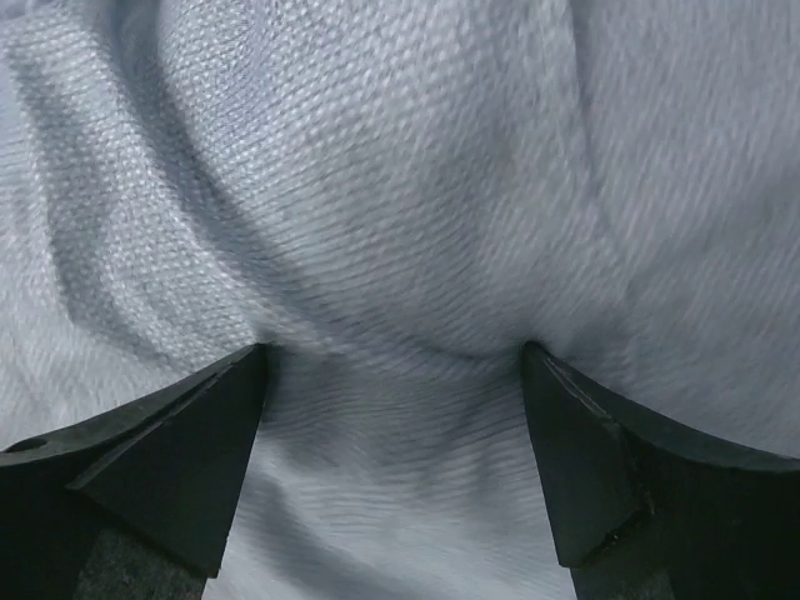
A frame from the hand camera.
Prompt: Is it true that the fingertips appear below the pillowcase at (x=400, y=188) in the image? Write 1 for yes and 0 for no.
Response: 1

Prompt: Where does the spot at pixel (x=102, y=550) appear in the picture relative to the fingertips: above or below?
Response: below

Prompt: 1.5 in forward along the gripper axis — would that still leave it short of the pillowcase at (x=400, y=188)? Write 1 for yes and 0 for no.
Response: 0

